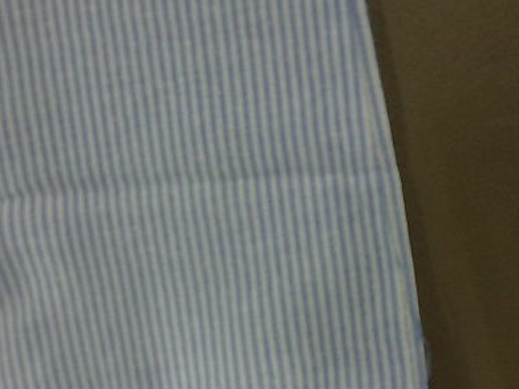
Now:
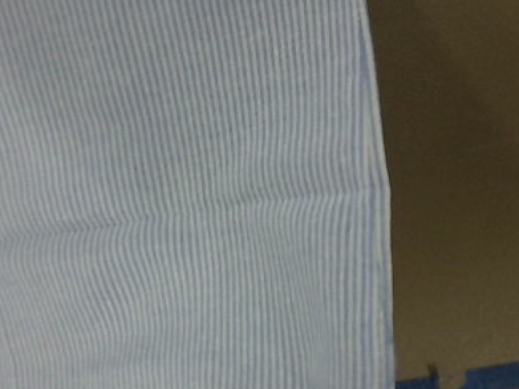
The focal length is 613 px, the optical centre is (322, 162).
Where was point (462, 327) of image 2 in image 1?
[457, 384]
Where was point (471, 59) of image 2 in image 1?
[492, 0]
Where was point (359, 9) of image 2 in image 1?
out of view
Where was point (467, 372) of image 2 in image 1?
out of view
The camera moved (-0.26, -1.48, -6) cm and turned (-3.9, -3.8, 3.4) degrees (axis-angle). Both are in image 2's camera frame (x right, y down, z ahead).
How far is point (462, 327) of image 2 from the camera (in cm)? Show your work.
Match in image 1: (457, 384)
Lens distortion: small
Corrected for the turn = (457, 384) rotated by (3.9, 3.8, -3.4) degrees = (509, 332)
Shift in x = 509 − 462 = 47 px
Pixels from centre = 509 − 322 = 187 px
Depth = (focal length × move right − pixels from centre × move ahead) ÷ shift = (613 × (-0.26) − 187 × (-6)) ÷ 47 = (-159.38 − (-1122)) ÷ 47 = 962.62 ÷ 47 = 20.5 cm
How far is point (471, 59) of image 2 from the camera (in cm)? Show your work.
Match in image 1: (492, 0)
Lens distortion: small
Corrected for the turn = (492, 0) rotated by (3.9, 3.8, -3.4) degrees = (529, -61)
Shift in y = -61 − 59 = -120 px
Pixels from centre = -61 − 162 = -223 px
Depth = (focal length × move down − pixels from centre × move ahead) ÷ shift = (613 × (-1.48) − (-223) × (-6)) ÷ (-120) = (-907.24 − 1338) ÷ (-120) = -2245.24 ÷ (-120) = 18.7 cm
